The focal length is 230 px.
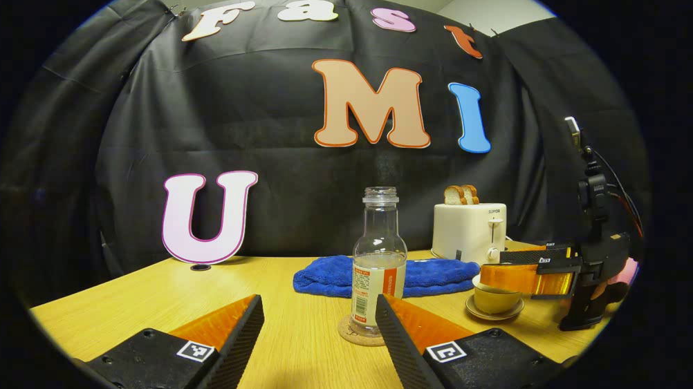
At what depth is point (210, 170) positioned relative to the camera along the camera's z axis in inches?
20.92

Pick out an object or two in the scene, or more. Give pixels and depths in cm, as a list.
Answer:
- round coaster (355, 336): 20.1 cm

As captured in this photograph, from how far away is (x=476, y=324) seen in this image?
0.651 ft

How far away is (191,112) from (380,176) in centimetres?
61.2

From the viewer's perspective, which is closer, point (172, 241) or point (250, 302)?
point (250, 302)

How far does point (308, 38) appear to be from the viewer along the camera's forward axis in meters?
0.545

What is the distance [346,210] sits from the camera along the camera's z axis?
1.934ft

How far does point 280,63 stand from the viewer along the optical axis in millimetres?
539

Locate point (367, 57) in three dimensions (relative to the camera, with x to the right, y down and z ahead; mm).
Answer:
(82, -499, 583)

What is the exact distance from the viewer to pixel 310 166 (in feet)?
1.895

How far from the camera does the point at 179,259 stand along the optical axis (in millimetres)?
423

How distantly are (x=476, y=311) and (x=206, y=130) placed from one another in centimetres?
75.5

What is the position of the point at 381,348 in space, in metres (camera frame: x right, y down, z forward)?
(0.044, 0.185, 0.180)

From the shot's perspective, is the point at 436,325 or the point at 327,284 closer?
the point at 436,325

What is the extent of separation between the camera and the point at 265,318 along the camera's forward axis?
0.243 metres

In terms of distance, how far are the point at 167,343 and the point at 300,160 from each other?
0.558 meters

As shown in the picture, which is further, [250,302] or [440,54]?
[440,54]

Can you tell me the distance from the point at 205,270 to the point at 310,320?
32.1 cm
